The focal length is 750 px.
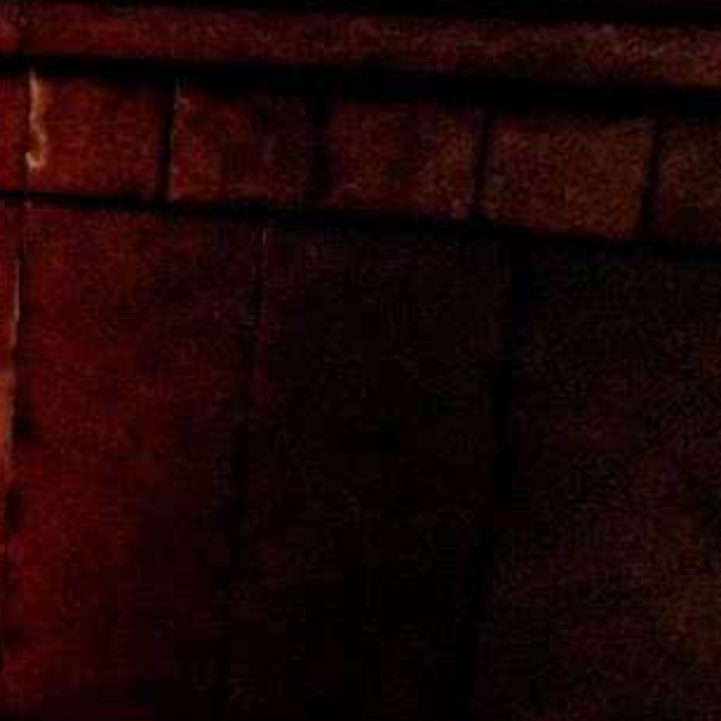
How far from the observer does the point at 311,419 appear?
5961 millimetres

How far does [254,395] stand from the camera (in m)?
6.00

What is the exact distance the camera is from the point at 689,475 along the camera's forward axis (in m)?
5.74

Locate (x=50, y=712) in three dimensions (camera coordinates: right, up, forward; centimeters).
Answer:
(-274, -311, 636)

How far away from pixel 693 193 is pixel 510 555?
2.97 m

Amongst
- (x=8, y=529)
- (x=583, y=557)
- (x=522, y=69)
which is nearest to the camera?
(x=522, y=69)

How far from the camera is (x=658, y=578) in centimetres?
581

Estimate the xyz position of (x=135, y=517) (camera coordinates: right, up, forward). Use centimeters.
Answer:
(-191, -133, 616)

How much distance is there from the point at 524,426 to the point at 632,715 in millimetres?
2388

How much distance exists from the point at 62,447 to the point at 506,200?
411 cm

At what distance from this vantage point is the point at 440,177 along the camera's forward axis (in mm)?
5705

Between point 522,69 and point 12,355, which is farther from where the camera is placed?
point 12,355

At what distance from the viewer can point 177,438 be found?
6.08 meters

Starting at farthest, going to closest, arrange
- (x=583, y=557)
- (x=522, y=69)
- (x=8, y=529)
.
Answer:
(x=8, y=529)
(x=583, y=557)
(x=522, y=69)

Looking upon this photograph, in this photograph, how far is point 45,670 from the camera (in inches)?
249

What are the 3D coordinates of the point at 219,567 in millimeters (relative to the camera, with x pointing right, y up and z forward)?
(-1182, -1718, 6118)

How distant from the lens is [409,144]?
18.7ft

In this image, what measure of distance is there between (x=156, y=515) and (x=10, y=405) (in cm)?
157

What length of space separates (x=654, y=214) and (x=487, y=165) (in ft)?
4.05

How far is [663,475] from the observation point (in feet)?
18.9

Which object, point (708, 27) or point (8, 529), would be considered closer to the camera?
point (708, 27)

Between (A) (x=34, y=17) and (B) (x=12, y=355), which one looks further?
(B) (x=12, y=355)

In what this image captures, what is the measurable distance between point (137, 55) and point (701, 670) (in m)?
6.33
